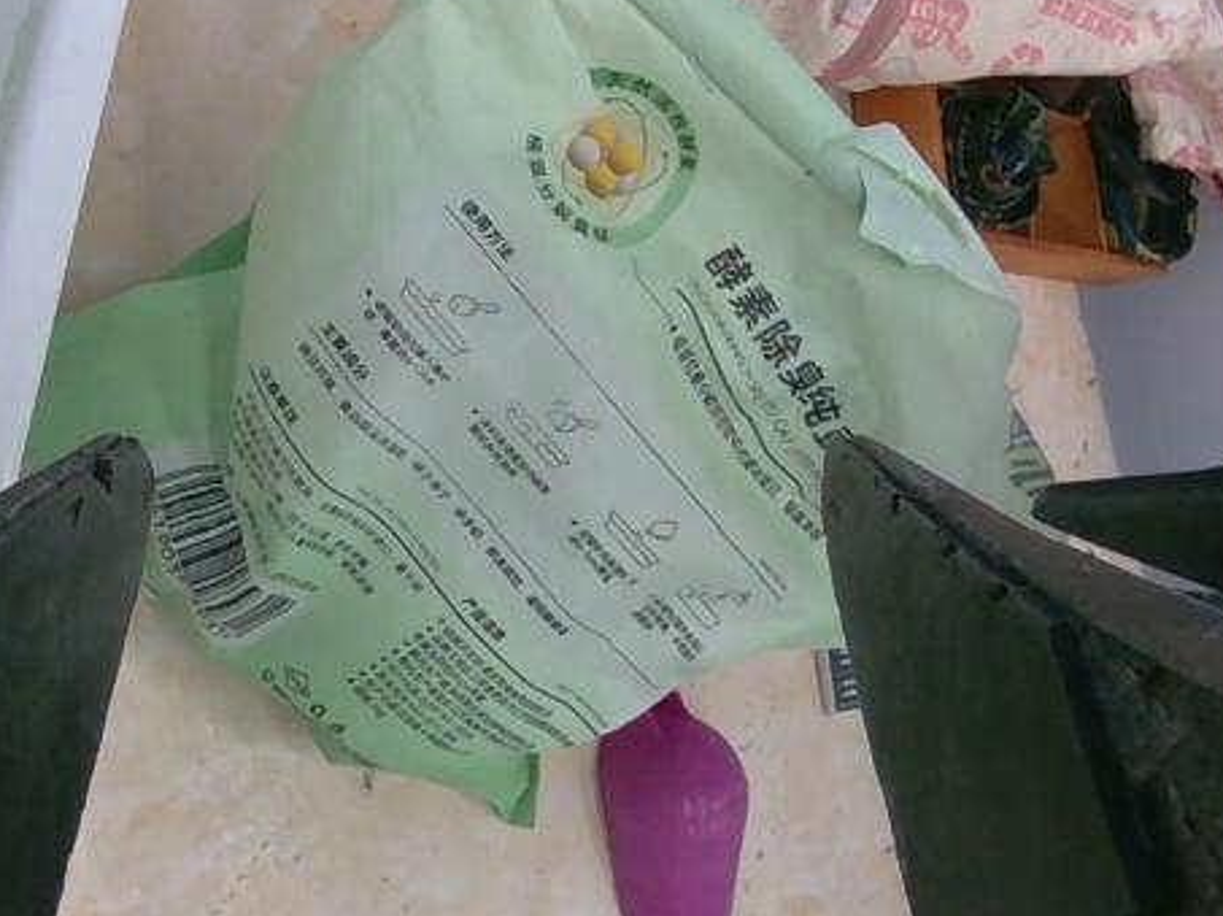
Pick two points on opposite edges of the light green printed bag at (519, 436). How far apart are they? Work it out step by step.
Actual span ≈ 23.4 cm
Endpoints: (264, 685), (845, 120)
Span in pixels = √((845 − 264)² + (685 − 120)²) = 810 px
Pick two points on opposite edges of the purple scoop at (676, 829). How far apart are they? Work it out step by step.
Actual span ≈ 5.4 cm
Endpoints: (606, 829), (743, 829)
Span in pixels = 743 − 606 = 137 px
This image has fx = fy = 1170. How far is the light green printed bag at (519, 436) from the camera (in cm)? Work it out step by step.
Distance = focal length × actual span ÷ span in pixels = 1170 × 23.4 ÷ 810 = 33.8 cm
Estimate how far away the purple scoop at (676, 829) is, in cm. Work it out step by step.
Distance = focal length × actual span ÷ span in pixels = 1170 × 5.4 ÷ 137 = 46.1 cm
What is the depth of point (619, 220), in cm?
30.8
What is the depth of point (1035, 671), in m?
0.091
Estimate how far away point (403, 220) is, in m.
0.300
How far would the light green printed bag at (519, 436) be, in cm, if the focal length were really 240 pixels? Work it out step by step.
Distance = focal length × actual span ÷ span in pixels = 240 × 23.4 ÷ 810 = 6.9 cm
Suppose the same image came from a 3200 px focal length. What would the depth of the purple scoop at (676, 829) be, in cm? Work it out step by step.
Distance = focal length × actual span ÷ span in pixels = 3200 × 5.4 ÷ 137 = 126.1 cm
